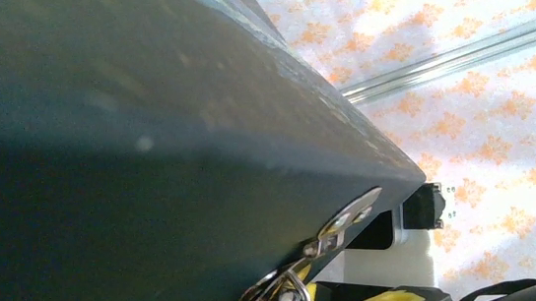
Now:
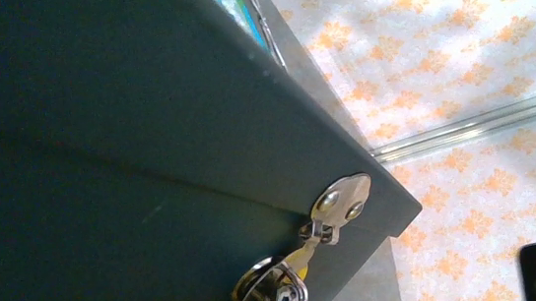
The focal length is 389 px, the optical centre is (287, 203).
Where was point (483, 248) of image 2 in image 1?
hidden
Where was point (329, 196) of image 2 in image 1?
moved
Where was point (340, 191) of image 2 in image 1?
moved
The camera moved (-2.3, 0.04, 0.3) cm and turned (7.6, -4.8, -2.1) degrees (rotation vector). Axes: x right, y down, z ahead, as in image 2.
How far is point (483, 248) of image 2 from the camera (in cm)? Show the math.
Match in image 1: hidden, so can't triangulate
Estimated depth ≈ 72.1 cm
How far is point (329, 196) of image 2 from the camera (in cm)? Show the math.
Match in image 1: it moved, so can't triangulate
Estimated depth ≈ 8.3 cm
